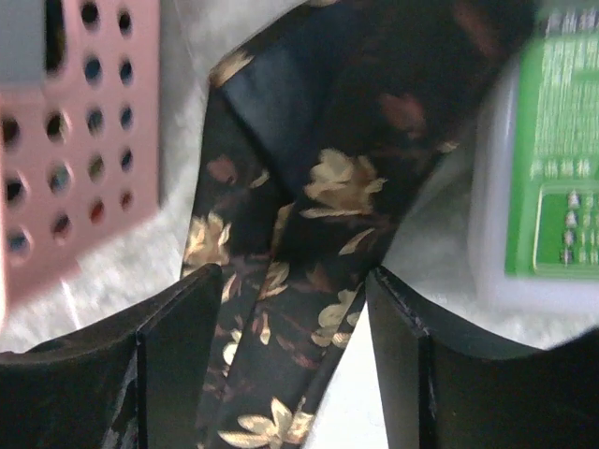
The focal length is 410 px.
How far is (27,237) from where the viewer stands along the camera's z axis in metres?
0.108

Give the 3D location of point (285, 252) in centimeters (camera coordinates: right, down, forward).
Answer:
(-0.5, 1.0, 15.0)

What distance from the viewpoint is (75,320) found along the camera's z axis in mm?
210

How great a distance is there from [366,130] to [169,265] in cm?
10.6

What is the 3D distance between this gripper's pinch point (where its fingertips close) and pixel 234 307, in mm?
33

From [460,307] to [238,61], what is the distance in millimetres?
117

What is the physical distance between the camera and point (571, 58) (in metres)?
0.080

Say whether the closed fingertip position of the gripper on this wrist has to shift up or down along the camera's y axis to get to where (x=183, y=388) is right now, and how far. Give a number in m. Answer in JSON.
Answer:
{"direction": "down", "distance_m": 0.025}

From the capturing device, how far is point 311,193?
5.45 inches

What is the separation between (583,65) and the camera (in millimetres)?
79

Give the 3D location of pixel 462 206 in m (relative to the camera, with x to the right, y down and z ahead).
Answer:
(0.055, -0.006, 0.135)

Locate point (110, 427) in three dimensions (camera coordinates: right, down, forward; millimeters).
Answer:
(-31, 34, 68)

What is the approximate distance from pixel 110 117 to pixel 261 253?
69 mm

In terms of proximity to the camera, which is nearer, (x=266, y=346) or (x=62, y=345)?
(x=62, y=345)

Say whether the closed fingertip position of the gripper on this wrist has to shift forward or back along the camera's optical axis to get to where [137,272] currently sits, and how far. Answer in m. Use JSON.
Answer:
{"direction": "forward", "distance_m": 0.038}

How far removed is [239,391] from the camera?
6.95 inches

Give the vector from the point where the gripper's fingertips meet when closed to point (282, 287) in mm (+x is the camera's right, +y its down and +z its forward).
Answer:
(-5, 6, 5)

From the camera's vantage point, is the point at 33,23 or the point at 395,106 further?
the point at 395,106

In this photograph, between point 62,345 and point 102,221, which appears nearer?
point 62,345

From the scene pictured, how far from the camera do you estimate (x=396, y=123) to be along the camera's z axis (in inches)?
4.80

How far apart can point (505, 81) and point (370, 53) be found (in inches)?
1.73

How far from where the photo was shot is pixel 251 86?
0.438 ft

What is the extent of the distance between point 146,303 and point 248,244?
54mm

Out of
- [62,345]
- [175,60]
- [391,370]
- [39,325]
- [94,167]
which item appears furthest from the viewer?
[39,325]

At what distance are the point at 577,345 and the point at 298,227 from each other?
0.112 metres

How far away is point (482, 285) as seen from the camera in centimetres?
10.1

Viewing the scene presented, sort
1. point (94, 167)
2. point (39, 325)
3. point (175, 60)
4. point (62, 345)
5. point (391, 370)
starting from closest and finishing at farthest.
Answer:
point (62, 345), point (391, 370), point (94, 167), point (175, 60), point (39, 325)
